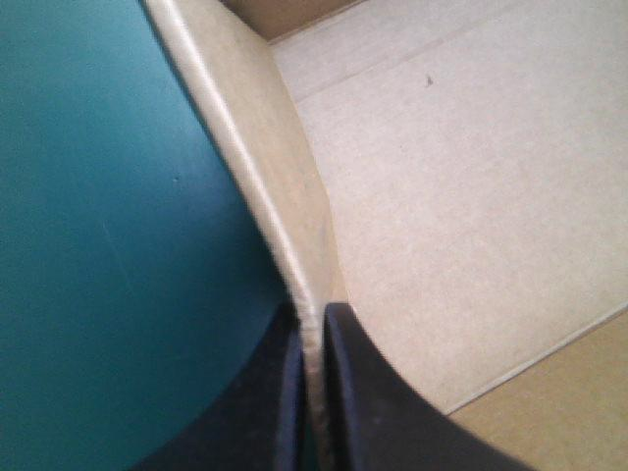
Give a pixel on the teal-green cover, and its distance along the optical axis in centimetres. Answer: [98, 246], 23.7 cm
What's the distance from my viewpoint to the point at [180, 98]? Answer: Roughly 24.6 cm from the viewpoint.
